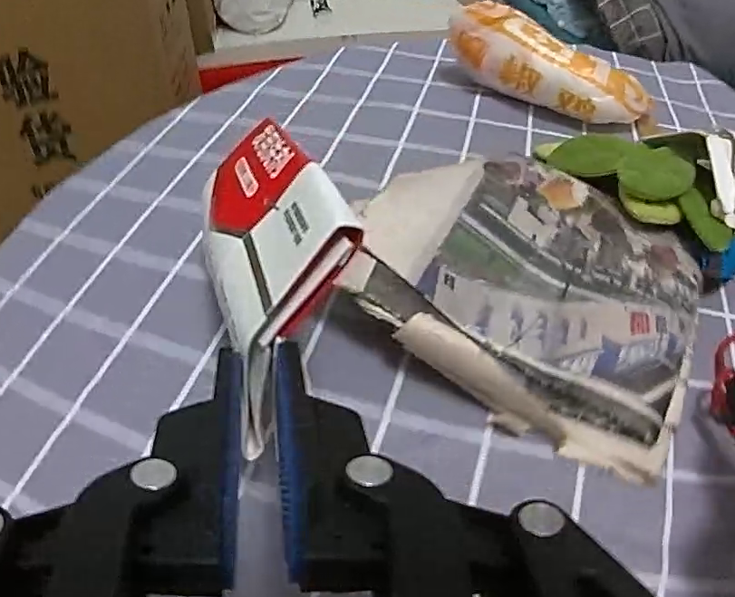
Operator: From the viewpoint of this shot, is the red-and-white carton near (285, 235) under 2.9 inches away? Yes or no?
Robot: no
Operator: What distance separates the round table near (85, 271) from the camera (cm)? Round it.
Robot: 22
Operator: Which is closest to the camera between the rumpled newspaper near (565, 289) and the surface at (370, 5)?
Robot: rumpled newspaper near (565, 289)
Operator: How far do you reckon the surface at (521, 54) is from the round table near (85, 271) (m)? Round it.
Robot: 0.26
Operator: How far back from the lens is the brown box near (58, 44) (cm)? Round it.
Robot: 69
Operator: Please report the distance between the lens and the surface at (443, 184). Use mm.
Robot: 205
